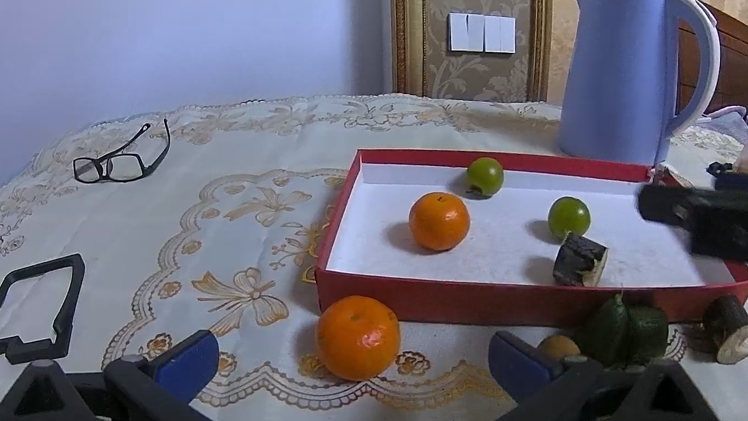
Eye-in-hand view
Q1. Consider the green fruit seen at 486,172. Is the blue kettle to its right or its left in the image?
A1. right

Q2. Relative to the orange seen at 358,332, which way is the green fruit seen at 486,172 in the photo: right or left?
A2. right

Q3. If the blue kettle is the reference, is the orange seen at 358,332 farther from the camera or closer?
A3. closer

